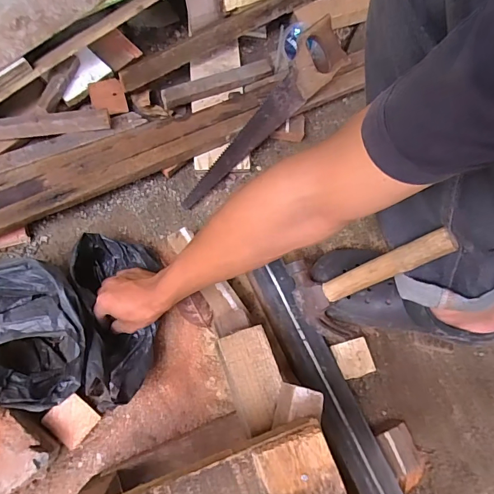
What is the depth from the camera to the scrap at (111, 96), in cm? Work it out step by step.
Edge pixels: (105, 79), (114, 115)
Physical size parallel to the image plane ≈ 6.6 cm
Apparent size = √((114 - 105)² + (115 - 79)²) = 37 px
Focal length ≈ 400 px
Depth = focal length · physical size / apparent size = 400 · 6.6 / 37 = 71.4 cm
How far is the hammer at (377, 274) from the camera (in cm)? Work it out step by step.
Edge pixels: (294, 288), (455, 250)
Physical size parallel to the image plane ≈ 21.1 cm
Apparent size = √((455 - 294)² + (288 - 250)²) = 165 px
Depth = focal length · physical size / apparent size = 400 · 21.1 / 165 = 51.2 cm
